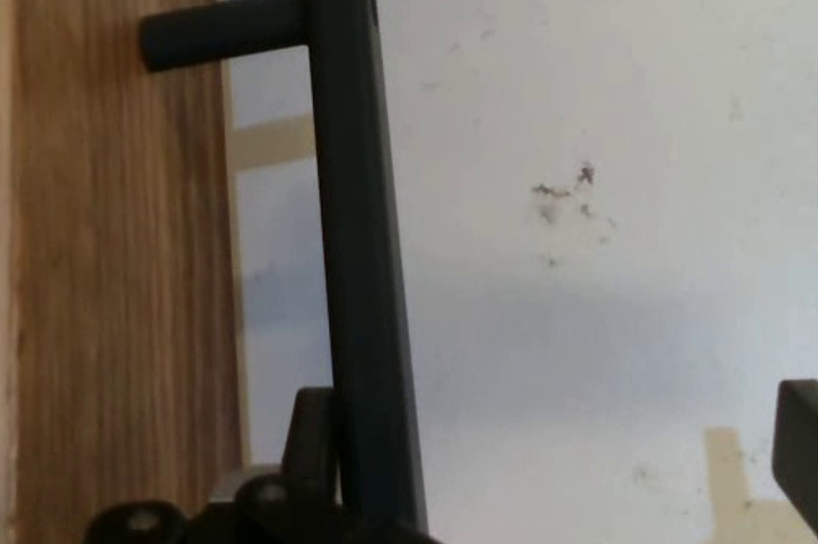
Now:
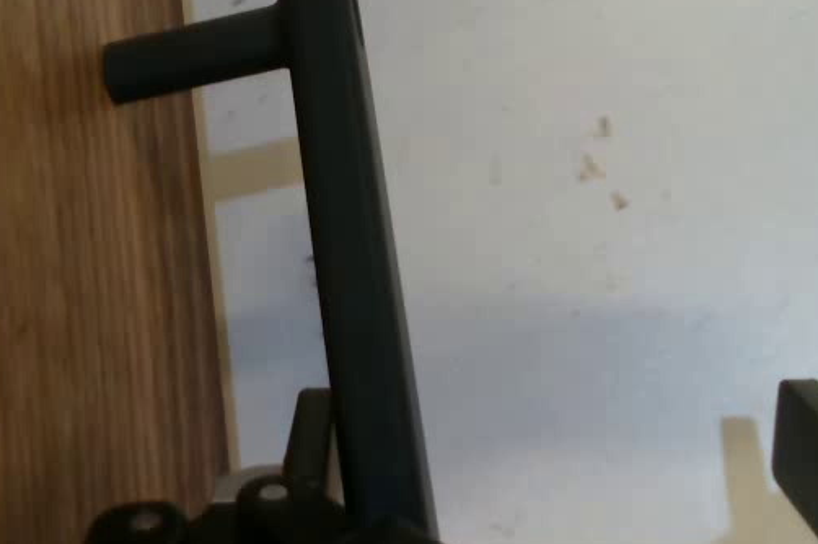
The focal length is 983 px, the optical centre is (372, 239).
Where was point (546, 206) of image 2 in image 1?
[789, 142]
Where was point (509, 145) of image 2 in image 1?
[749, 82]
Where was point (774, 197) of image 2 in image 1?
out of view
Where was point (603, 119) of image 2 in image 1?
out of view
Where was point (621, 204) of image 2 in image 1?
out of view
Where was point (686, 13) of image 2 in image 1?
out of view
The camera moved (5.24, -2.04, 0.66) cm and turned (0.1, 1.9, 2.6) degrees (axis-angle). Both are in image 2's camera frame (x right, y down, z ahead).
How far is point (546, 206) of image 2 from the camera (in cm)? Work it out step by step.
Same point in image 1: (789, 142)
Lens distortion: small
Without the rotation = (789, 142) rotated by (-0.1, -1.9, -2.6) degrees = (746, 127)
Parallax in x = 746 - 546 = 200 px
Pixels from centre = 746 - 372 = 374 px
Depth = (focal length × move right - pixels from centre × move ahead) / parallax = (983 × 5.24 - 374 × 0.66) / 200 = (5150.92 - 246.84) / 200 = 4904.08 / 200 = 24.5 cm
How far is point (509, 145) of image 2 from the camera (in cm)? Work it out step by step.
Same point in image 1: (749, 82)
Lens distortion: small
Without the rotation = (749, 82) rotated by (-0.1, -1.9, -2.6) degrees = (705, 70)
Parallax in x = 705 - 509 = 196 px
Pixels from centre = 705 - 372 = 333 px
Depth = (focal length × move right - pixels from centre × move ahead) / parallax = (983 × 5.24 - 333 × 0.66) / 196 = (5150.92 - 219.78) / 196 = 4931.14 / 196 = 25.2 cm
